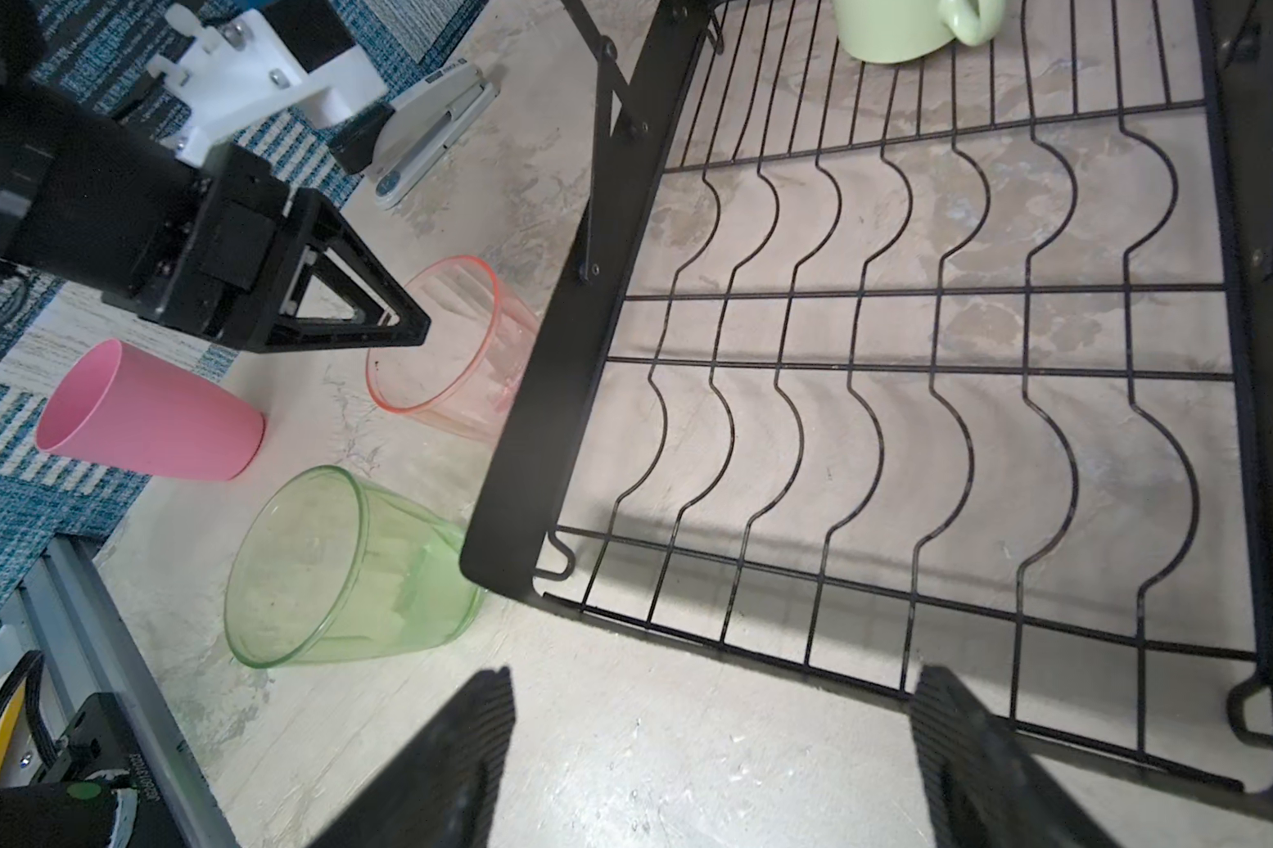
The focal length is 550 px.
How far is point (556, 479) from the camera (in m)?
0.287
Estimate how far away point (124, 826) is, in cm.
33.6
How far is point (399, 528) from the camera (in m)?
0.266
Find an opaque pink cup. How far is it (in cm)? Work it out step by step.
Pixel: (150, 412)
Edge pixels: (141, 473), (166, 361)
Size in pixels = √((166 - 141)² + (473 - 361)²) = 115 px
Actual size ≈ 8.0 cm
Distance from the camera = focal length × actual size / size in pixels = 550 × 8.0 / 115 = 38.3 cm
